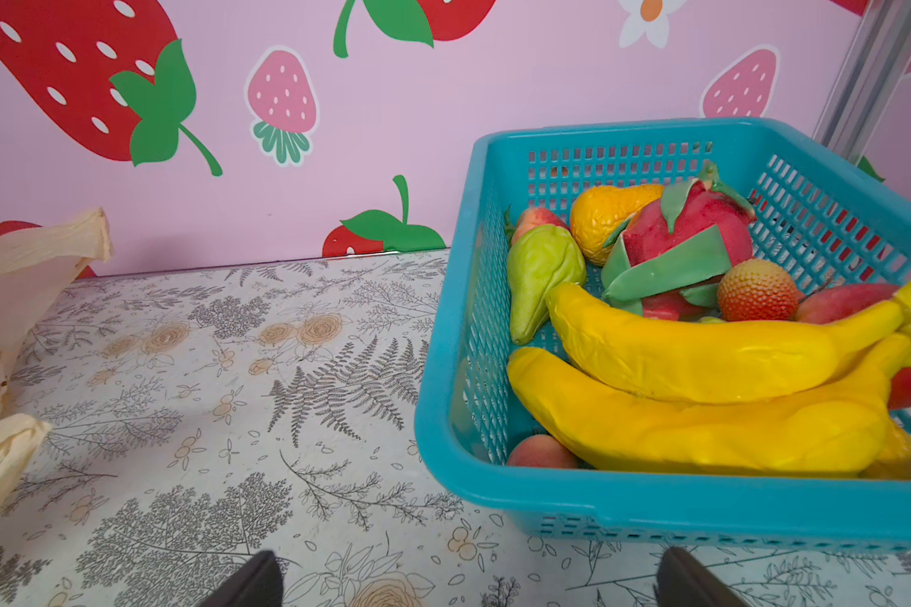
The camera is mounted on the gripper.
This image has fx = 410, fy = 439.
Compared with the spot now at the image centre, does the basket at (715,522) slip out of the picture earlier or later when the camera turns left?
earlier
To come at the bananas at (701,421) from its side facing the gripper, should you approach it from its left or right, in the camera's view?
left
If the basket at (715,522) were nudged away from the picture's centre line, which way would it travel, right or left?
right
